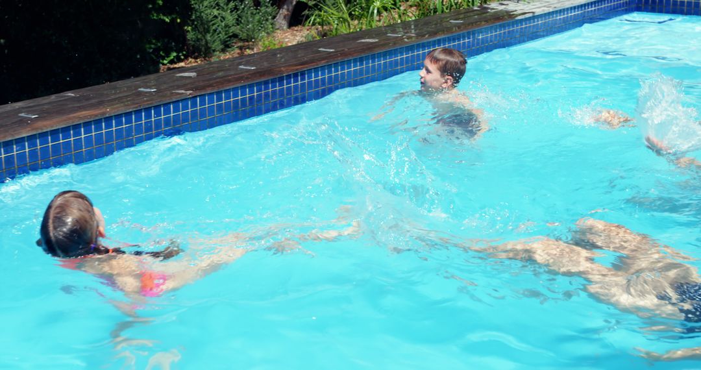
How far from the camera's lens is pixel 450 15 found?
30.6 feet

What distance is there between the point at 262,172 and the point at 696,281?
125 inches

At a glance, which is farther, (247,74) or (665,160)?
(247,74)

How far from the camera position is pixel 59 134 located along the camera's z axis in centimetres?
523

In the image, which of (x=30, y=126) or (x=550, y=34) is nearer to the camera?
(x=30, y=126)

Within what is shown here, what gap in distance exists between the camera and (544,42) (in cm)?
948

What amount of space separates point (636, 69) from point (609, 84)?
0.72m

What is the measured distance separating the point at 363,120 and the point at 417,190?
66.3 inches

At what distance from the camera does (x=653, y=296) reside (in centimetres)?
343

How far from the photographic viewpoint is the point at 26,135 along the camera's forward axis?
198 inches

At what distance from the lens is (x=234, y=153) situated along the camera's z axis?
230 inches

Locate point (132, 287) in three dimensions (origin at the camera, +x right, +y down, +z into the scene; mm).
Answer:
(-1107, 523, 3578)

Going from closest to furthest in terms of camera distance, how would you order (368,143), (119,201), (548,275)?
(548,275) → (119,201) → (368,143)

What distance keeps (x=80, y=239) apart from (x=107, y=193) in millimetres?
1883

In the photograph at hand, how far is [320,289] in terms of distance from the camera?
391 centimetres

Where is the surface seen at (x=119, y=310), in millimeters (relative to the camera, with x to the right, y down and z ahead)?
(-1198, 650, 3643)

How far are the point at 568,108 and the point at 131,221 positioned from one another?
4.36 meters

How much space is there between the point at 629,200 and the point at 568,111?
1998 mm

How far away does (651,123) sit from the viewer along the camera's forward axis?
5.04m

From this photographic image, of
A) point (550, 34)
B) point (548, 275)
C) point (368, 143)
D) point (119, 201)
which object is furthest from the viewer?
point (550, 34)

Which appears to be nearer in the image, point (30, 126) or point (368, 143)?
point (30, 126)

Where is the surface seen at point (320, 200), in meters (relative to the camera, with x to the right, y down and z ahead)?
(-0.21, 0.11, 4.98)

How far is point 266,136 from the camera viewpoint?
6.15 m
